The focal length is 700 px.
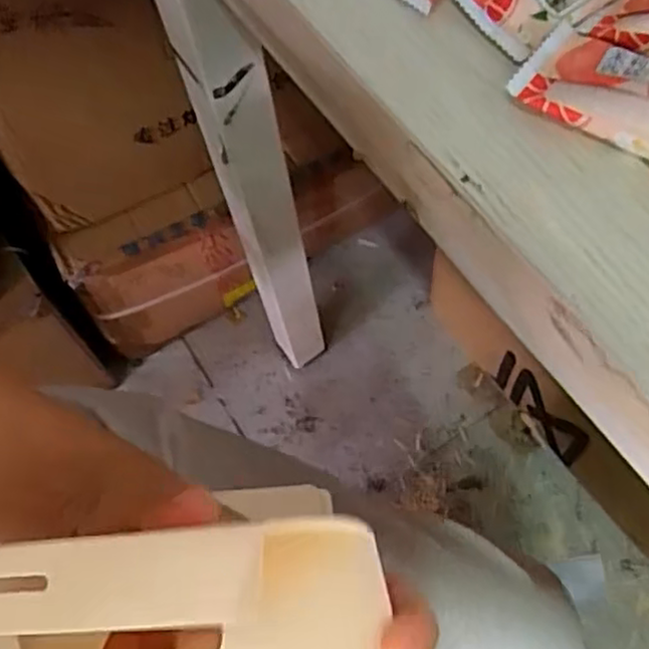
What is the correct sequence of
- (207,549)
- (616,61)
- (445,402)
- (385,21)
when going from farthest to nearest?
1. (445,402)
2. (385,21)
3. (616,61)
4. (207,549)

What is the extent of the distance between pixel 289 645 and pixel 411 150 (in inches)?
6.03

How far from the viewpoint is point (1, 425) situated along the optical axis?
0.267 m

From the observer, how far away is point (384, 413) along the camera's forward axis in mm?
928

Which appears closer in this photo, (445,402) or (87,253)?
(87,253)

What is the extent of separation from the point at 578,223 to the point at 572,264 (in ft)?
0.049

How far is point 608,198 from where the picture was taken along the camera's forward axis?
0.209 meters

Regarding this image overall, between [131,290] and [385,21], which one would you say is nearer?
[385,21]

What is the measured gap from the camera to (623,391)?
0.191m

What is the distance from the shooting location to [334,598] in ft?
0.666

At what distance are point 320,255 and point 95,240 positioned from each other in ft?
1.179

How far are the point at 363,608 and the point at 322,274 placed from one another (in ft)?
2.758

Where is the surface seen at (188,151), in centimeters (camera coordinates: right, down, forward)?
(-14.4, -18.5, 74.8)

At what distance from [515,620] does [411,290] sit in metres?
0.677

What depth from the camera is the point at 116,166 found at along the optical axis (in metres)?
0.715

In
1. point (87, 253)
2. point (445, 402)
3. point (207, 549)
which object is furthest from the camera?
point (445, 402)

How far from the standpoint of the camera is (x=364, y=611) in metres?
0.206

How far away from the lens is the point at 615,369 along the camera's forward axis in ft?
0.625

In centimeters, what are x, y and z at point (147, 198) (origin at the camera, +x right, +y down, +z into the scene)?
(-19.2, -13.8, 76.9)

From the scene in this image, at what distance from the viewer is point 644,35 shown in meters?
0.224

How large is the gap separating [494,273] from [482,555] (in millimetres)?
205

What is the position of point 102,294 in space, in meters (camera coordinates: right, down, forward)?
(-0.249, -0.035, 0.809)

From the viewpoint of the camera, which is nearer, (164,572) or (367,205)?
(164,572)
